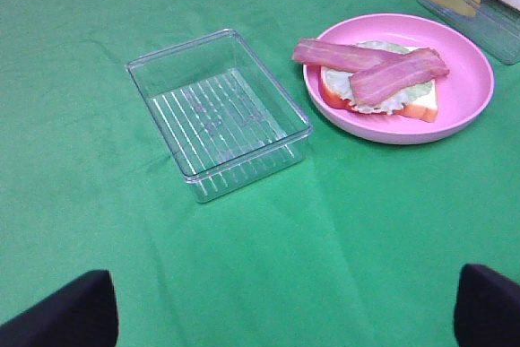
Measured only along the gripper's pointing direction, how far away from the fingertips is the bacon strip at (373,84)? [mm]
380mm
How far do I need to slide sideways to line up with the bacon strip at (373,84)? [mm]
right: 100mm
